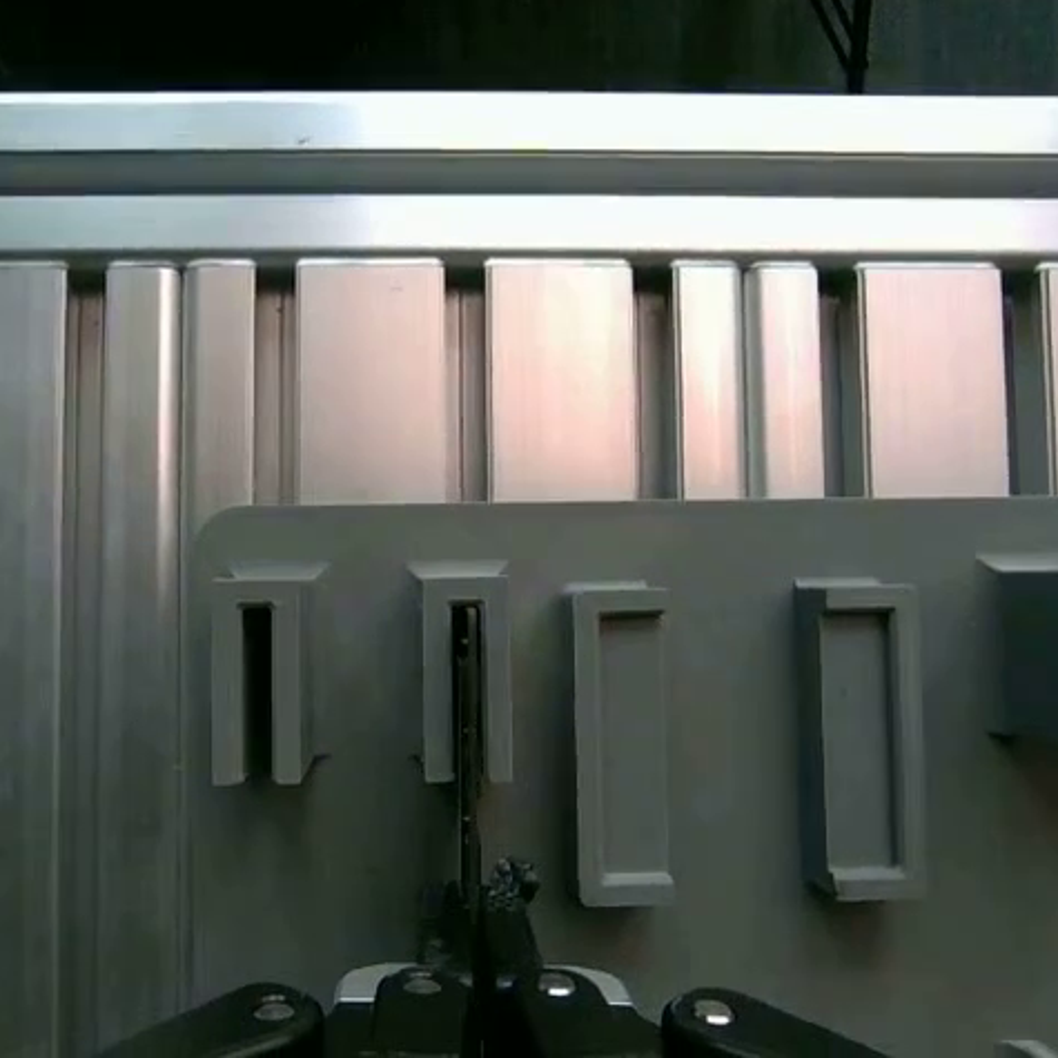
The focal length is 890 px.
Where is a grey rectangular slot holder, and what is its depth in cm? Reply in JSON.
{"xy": [858, 633], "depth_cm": 16.7}
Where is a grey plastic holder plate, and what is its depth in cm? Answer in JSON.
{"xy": [753, 702], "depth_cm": 17.5}
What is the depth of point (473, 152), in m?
0.184
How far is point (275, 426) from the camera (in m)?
0.184
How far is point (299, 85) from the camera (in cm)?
104.6
